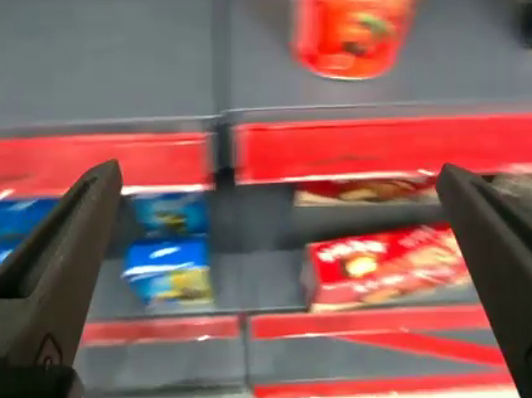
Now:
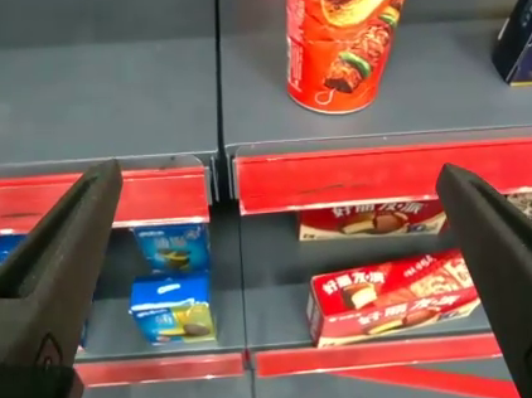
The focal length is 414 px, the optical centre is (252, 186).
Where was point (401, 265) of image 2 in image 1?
[400, 235]
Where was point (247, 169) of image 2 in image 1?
[250, 138]
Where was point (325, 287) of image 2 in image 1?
[322, 255]
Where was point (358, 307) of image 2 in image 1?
[354, 276]
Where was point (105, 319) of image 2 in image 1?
[101, 279]
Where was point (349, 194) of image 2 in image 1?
[354, 167]
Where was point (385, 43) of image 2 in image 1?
[410, 3]
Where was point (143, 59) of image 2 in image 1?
[140, 13]
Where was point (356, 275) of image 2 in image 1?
[354, 244]
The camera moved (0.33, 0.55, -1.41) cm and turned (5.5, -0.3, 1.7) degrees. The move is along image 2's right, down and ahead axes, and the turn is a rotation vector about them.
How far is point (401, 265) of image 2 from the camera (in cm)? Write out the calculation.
Same point in image 1: (400, 235)
Lens distortion: small
With the camera's turn undone = (400, 235) rotated by (-5.5, 0.3, -1.7) degrees = (407, 271)
Shift in x = 407 - 401 = 6 px, too small to triangulate
Depth ≈ 53.1 cm
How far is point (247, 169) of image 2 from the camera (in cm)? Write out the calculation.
Same point in image 1: (250, 138)
Lens distortion: small
With the camera's turn undone = (250, 138) rotated by (-5.5, 0.3, -1.7) degrees = (251, 178)
Shift in y = 178 - 169 = 9 px, too small to triangulate
Depth ≈ 26.8 cm
